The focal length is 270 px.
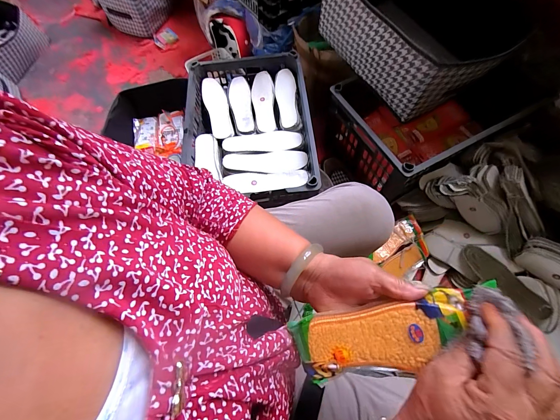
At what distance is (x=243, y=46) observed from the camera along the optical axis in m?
1.134

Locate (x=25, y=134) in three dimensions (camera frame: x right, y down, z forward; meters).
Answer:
(-0.163, -0.048, 0.164)

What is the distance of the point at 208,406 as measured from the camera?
7.86 inches

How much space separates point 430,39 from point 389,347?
1.008 meters

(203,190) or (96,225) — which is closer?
(96,225)

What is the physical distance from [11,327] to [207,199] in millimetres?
222

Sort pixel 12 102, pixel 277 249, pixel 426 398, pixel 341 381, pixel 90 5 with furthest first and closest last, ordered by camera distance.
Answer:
pixel 90 5, pixel 341 381, pixel 277 249, pixel 426 398, pixel 12 102

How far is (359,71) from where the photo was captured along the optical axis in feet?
2.395

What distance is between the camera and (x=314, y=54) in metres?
0.813

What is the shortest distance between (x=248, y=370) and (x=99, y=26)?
2061 millimetres

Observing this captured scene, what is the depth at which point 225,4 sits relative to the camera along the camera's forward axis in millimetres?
1072

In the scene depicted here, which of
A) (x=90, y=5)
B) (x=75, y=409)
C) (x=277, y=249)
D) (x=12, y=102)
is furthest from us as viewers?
(x=90, y=5)

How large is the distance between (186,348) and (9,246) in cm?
12.3

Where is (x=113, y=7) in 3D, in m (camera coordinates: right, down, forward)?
(-0.889, -1.080, 1.355)

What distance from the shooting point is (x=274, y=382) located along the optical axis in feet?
0.900

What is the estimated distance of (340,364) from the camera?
28.1cm

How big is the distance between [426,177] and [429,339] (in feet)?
1.966

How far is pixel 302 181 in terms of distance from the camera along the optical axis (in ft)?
2.237

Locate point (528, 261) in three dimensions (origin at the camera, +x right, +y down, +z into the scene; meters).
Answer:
(0.640, 0.131, 0.714)

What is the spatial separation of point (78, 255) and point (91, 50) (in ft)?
5.716

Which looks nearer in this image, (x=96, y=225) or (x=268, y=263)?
(x=96, y=225)

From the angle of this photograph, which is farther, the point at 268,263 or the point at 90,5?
the point at 90,5

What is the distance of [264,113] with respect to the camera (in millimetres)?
825
